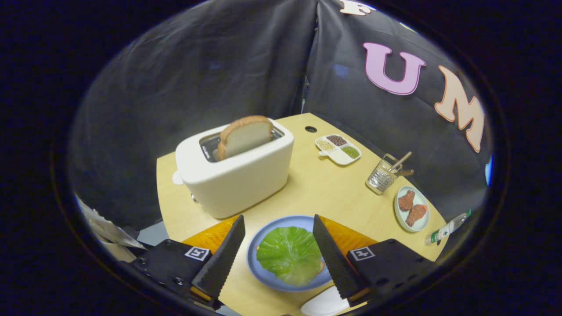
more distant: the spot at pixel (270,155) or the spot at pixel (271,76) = The spot at pixel (271,76)
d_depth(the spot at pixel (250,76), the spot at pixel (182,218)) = 27.0 centimetres
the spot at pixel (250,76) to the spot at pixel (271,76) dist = 11.1 centimetres
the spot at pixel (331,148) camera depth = 50.7 centimetres
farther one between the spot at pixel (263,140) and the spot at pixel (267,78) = The spot at pixel (267,78)
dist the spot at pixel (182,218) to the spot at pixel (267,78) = 71.6 centimetres
